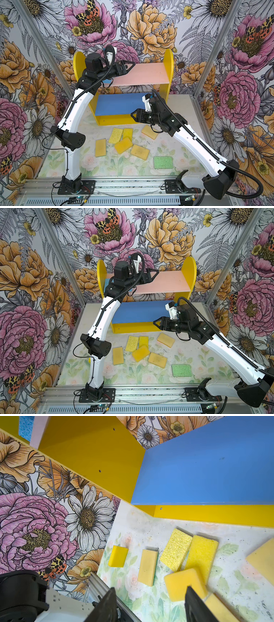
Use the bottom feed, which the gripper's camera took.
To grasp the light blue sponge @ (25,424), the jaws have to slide left.
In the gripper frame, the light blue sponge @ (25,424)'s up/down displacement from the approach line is 0.135 meters up.
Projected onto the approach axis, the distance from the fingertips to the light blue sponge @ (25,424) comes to 0.188 meters.
